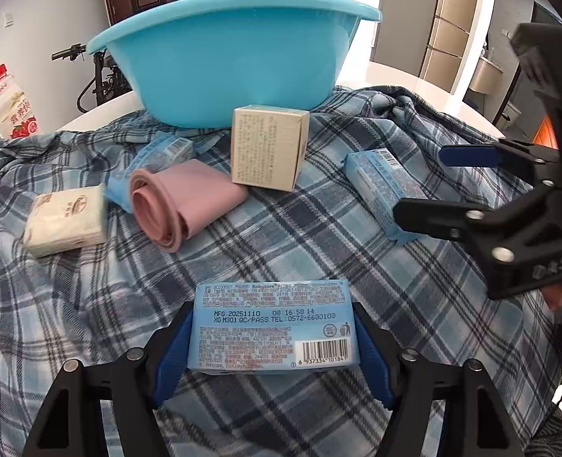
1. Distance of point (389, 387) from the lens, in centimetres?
5.9 centimetres
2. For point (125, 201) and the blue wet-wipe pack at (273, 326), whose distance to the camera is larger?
point (125, 201)
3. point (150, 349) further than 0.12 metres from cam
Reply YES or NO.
NO
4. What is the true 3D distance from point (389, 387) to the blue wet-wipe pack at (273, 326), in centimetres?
5.3 centimetres
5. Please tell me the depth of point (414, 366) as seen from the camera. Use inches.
2.5 inches
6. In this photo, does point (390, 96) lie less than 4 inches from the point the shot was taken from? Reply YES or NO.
NO
